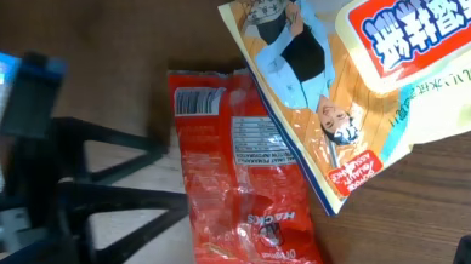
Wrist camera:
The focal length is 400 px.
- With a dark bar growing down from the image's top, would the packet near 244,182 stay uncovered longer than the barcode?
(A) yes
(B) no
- A
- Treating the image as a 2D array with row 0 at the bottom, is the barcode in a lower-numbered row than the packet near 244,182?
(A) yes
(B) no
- B
